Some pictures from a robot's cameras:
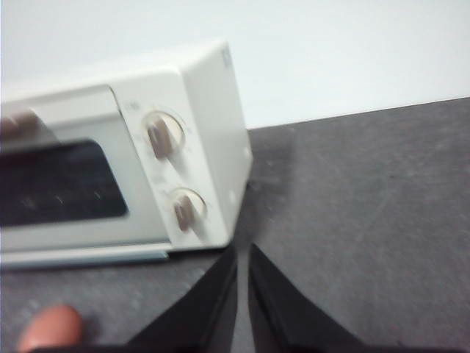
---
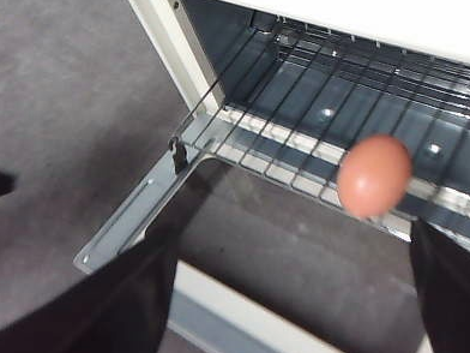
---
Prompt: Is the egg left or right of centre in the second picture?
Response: Right.

